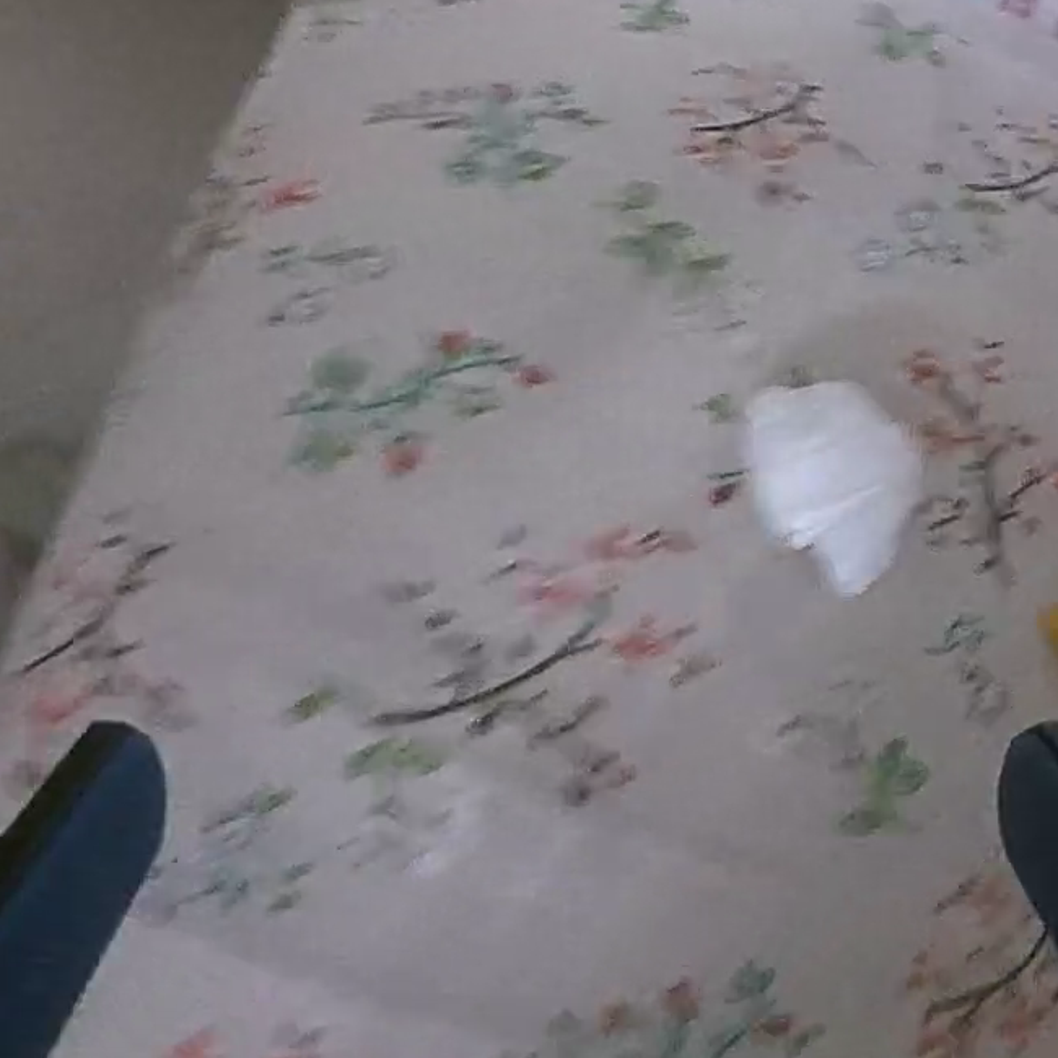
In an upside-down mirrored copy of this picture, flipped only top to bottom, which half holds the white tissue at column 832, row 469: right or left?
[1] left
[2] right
2
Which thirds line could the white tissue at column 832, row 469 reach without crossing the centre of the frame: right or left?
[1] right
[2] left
1
